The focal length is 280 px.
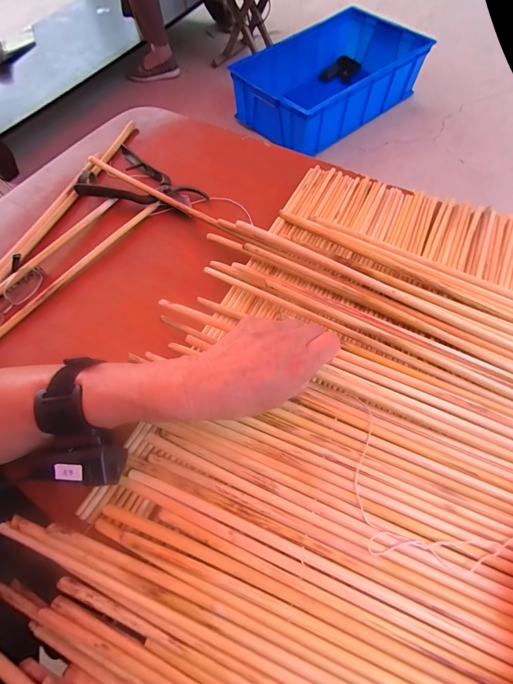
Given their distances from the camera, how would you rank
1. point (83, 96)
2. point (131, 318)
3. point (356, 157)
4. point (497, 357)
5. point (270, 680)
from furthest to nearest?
point (83, 96) → point (356, 157) → point (131, 318) → point (497, 357) → point (270, 680)

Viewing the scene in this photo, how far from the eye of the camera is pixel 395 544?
0.23 m

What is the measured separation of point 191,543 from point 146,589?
0.04m

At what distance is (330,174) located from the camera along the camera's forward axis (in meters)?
0.44

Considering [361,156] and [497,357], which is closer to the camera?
[497,357]

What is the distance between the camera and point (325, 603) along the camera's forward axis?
0.22 metres

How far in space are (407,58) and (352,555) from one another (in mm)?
1537

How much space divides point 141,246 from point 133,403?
0.919 ft

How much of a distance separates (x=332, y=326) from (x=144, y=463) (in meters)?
0.24

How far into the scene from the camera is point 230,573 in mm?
223

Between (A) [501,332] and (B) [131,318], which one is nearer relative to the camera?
(A) [501,332]

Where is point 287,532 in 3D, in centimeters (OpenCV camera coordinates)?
(2.6, 15.9, 23.8)

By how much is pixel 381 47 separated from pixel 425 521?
172.9cm

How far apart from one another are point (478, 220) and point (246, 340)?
37.7 cm

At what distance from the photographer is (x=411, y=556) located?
0.746 ft

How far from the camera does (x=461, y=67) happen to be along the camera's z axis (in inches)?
50.16

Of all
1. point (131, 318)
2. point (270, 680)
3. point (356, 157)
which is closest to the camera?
point (270, 680)

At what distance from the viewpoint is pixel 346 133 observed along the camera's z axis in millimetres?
1110

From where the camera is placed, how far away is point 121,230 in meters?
0.41

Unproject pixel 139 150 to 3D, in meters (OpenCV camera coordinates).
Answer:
(-0.210, -0.342, 0.508)

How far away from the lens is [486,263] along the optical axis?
1.164 feet

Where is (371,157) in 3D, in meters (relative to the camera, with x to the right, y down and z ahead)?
(0.433, -0.692, 1.068)

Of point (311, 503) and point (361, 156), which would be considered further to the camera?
point (361, 156)
